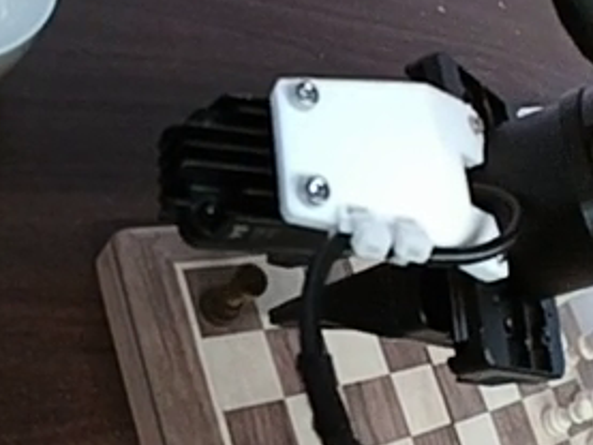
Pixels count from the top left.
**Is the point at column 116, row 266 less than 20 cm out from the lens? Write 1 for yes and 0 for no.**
0

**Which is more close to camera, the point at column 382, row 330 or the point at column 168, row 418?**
The point at column 382, row 330.

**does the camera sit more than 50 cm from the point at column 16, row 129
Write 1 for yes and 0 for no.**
0

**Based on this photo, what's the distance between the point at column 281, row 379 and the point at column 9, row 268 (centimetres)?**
~12.2 cm.

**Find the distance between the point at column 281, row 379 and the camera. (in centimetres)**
~29.5 cm.

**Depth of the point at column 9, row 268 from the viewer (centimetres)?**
~27.9 cm.

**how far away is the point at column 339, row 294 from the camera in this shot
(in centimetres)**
~23.5 cm.

